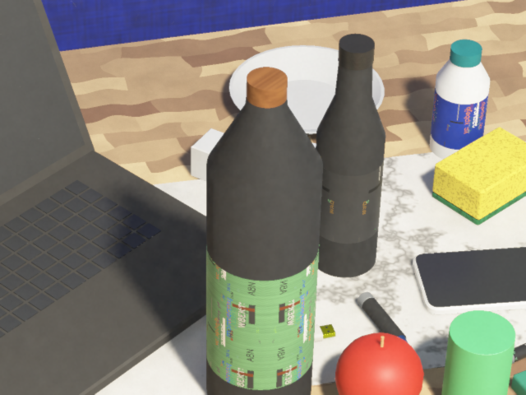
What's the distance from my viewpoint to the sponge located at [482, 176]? 5.3 ft
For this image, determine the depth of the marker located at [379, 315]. 5.0 ft
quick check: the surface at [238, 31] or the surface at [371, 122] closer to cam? the surface at [371, 122]
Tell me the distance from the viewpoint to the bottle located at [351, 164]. 4.9 ft
